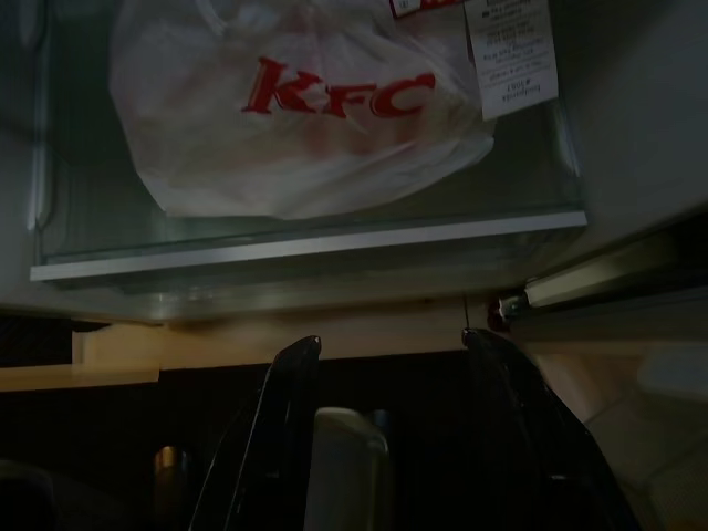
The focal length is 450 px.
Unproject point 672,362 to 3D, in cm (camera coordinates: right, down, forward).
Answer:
(17.7, 5.5, 24.9)

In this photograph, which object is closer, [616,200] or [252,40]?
[252,40]

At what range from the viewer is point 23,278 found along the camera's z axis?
1.029 ft

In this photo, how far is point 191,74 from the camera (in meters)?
0.228

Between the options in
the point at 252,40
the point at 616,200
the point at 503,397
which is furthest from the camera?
the point at 616,200

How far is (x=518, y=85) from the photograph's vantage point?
0.841ft

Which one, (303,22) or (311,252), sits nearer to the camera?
(303,22)

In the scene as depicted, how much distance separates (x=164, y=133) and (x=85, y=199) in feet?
0.402

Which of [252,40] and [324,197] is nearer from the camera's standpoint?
[252,40]

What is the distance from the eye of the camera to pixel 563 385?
468 millimetres

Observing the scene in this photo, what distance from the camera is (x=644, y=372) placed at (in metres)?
0.270

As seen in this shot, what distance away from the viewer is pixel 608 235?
294 mm

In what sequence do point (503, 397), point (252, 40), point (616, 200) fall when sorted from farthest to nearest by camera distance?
1. point (616, 200)
2. point (252, 40)
3. point (503, 397)

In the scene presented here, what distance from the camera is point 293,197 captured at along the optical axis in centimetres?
30.4

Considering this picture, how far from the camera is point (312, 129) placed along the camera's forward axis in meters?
0.260

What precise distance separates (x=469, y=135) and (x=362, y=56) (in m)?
0.087

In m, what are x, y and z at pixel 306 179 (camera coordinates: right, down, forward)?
(-0.033, -0.055, 0.295)

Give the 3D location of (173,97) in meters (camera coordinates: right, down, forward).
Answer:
(-0.099, -0.089, 0.238)

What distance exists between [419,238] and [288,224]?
0.094 metres

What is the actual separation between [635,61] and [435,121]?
11.0 centimetres

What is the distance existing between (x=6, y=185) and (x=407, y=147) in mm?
277

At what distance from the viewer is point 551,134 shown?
32.2 cm

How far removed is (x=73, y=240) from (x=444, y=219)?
10.82 inches
